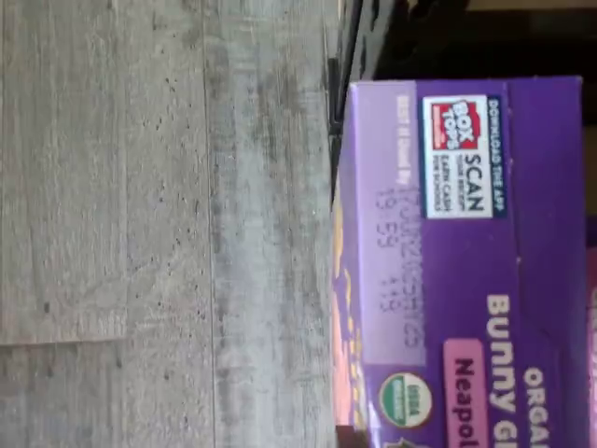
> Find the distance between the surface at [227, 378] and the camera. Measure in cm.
about 37.7 cm
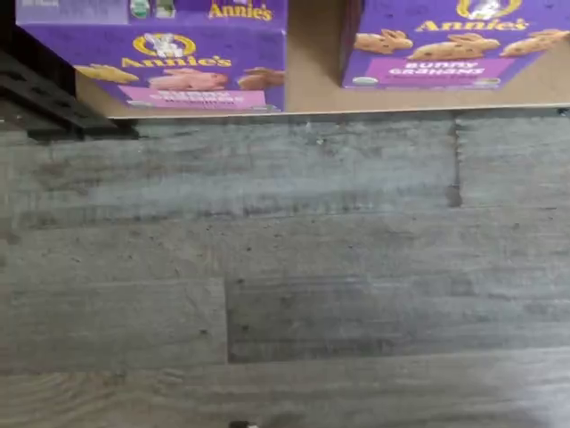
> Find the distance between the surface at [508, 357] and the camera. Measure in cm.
about 53.2 cm
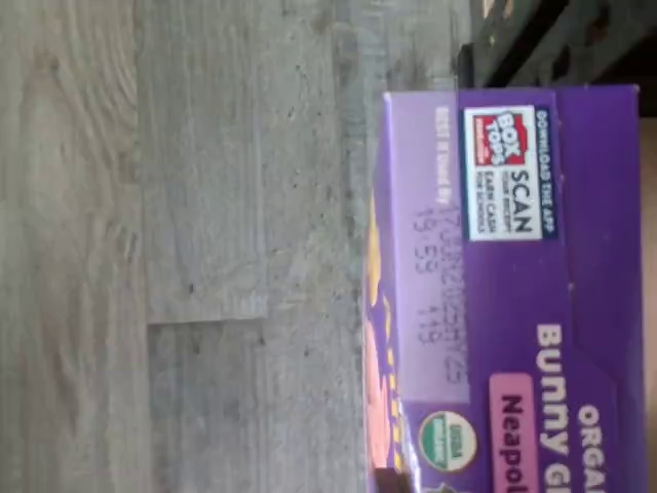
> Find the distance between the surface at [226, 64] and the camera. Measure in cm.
about 44.8 cm
